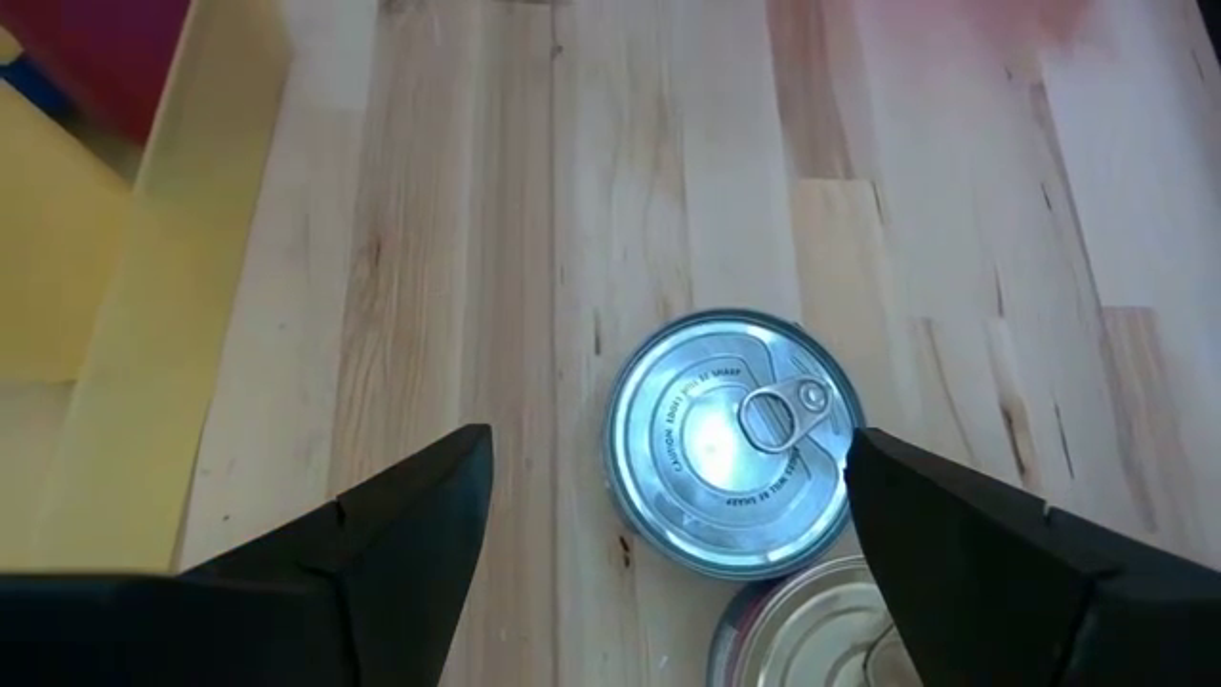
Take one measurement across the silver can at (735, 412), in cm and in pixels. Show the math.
Physical size: about 8.5 cm
Edge pixels: (709, 573), (752, 311)
Apparent size = sqrt((752 - 709)^2 + (573 - 311)^2) = 266 px
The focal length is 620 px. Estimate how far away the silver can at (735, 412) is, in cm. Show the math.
Distance from the camera = focal length * physical size / apparent size = 620 * 8.5 / 266 = 19.8 cm
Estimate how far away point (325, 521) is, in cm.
6.9
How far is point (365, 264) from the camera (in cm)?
23.3
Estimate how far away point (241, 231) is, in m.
0.227
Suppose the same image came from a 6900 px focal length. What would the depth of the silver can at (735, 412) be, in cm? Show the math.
Distance from the camera = focal length * physical size / apparent size = 6900 * 8.5 / 266 = 220.5 cm
